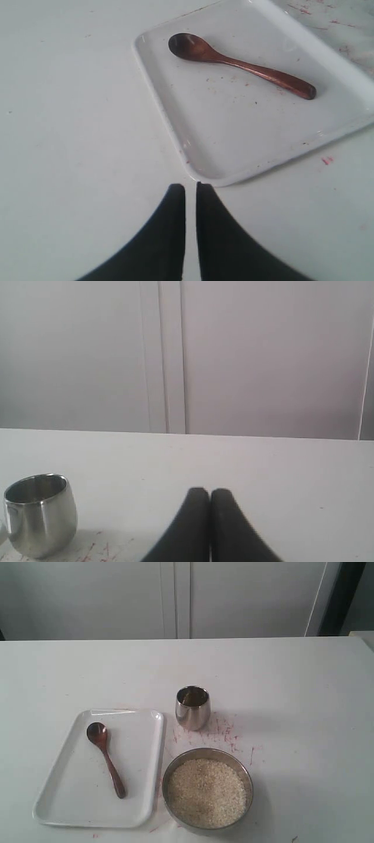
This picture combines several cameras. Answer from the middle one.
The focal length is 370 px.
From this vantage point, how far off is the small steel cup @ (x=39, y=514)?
Around 414 millimeters.
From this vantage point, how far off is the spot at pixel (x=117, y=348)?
Around 1184 millimeters.
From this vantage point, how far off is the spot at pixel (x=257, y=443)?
Around 765 millimeters.
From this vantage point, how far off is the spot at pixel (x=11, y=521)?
Around 418 millimeters.
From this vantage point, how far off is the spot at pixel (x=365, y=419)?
Around 1130 millimeters.
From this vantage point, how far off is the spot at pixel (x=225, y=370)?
Around 1144 millimeters.
